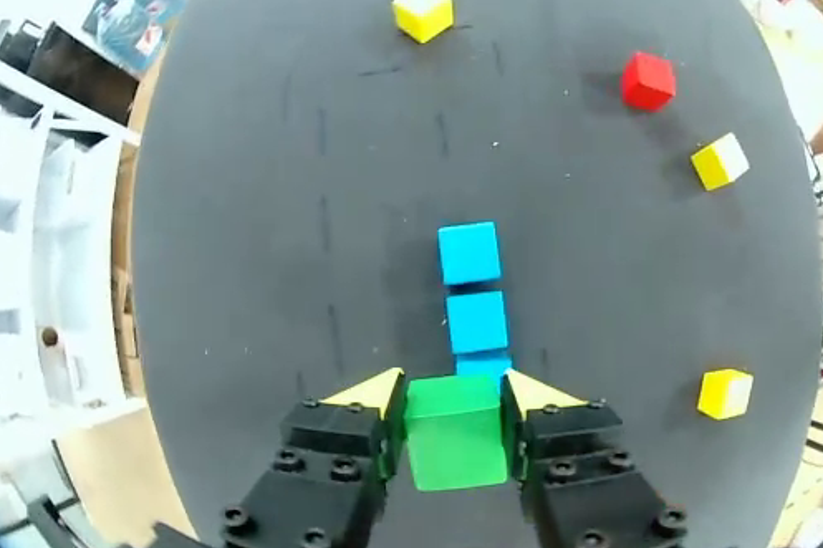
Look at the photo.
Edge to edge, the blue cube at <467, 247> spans 3 cm.
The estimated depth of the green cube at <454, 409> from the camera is 9 cm.
